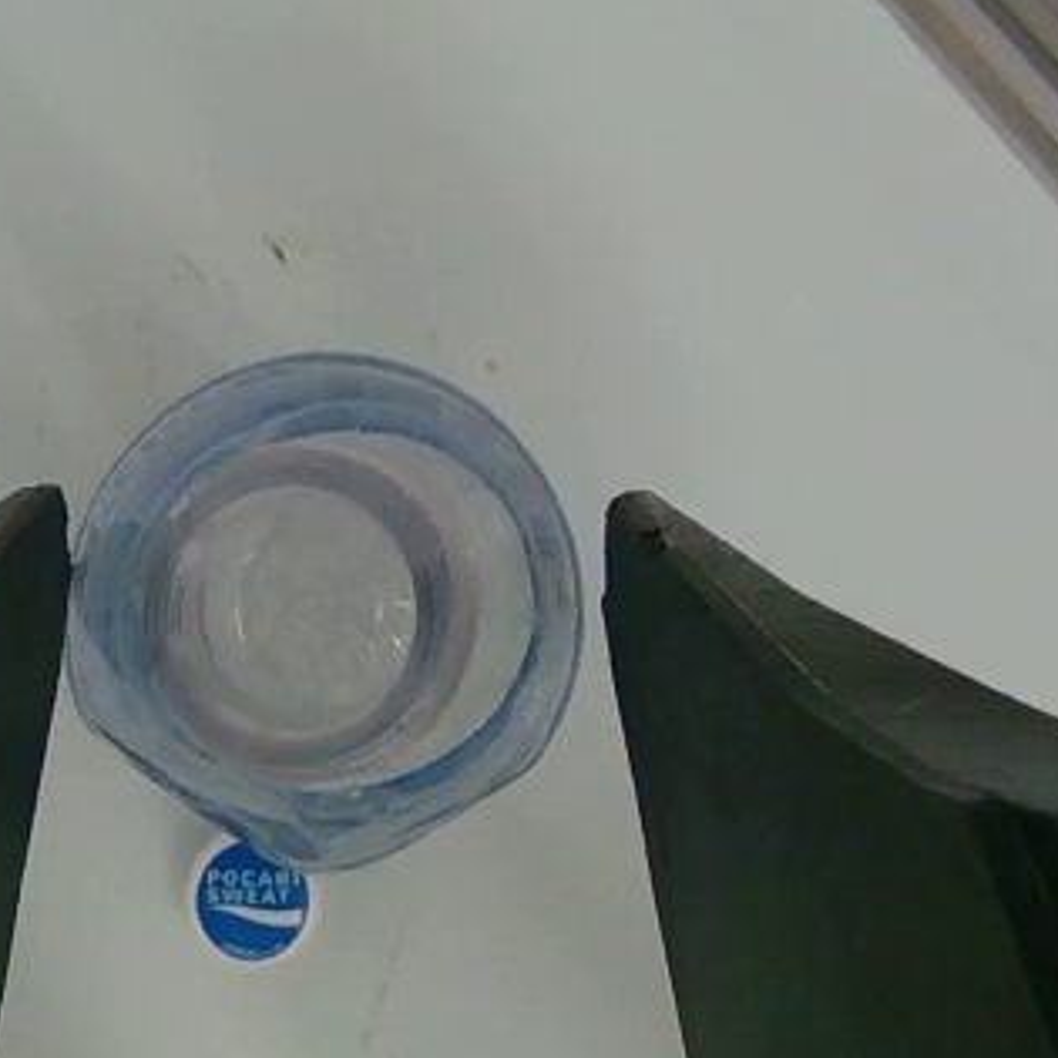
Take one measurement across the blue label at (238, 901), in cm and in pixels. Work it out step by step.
Real size ≈ 2.4 cm
Edges: (198, 881), (300, 932)
Apparent size = √((300 − 198)² + (932 − 881)²) = 114 px
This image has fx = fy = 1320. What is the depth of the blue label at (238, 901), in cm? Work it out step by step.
Distance from the camera = focal length × real size ÷ apparent size = 1320 × 2.4 ÷ 114 = 27.8 cm
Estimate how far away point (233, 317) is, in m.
0.325
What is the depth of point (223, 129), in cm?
33.8
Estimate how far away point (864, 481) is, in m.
0.313
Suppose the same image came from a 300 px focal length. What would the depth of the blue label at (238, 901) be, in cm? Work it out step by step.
Distance from the camera = focal length × real size ÷ apparent size = 300 × 2.4 ÷ 114 = 6.3 cm
